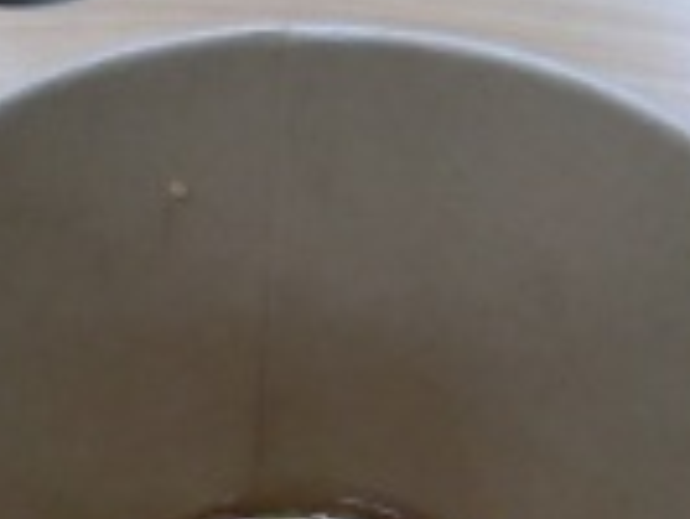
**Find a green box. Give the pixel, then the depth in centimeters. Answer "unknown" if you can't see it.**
unknown

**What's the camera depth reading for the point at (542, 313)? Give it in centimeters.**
10.8

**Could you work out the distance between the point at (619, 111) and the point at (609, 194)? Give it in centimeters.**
0.7

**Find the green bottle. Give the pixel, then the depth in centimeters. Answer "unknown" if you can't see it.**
unknown

